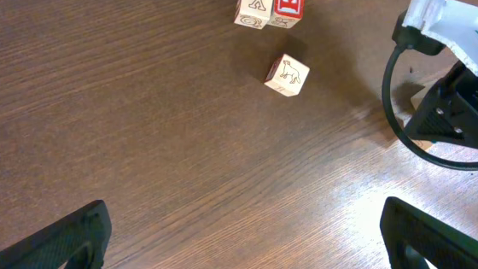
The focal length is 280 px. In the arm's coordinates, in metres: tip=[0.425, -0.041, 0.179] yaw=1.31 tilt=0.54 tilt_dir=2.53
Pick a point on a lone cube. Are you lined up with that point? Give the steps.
Lone cube: pixel (287, 74)
Going straight down, the gripper lands at: (208, 157)
Gap right in the picture: about 0.072 m
Gap up in the picture: about 0.082 m
Picture right, in the arm's axes = (cos(yaw), sin(yaw)) = (cos(1.31), sin(1.31)) = (0.258, 0.966)
Picture up, in the arm's axes = (-sin(yaw), cos(yaw)) = (-0.966, 0.258)
Move = gap right * picture right + gap up * picture up = 0.072 * (0.258, 0.966) + 0.082 * (-0.966, 0.258) = (-0.061, 0.091) m
Goal = tip + move = (0.425, -0.041) + (-0.061, 0.091) = (0.364, 0.050) m
Distance to move = sqrt((-0.061)^2 + 0.091^2) = 0.110 m
Lined up (within 0.02 m)? 0.110 >= 0.02, so no
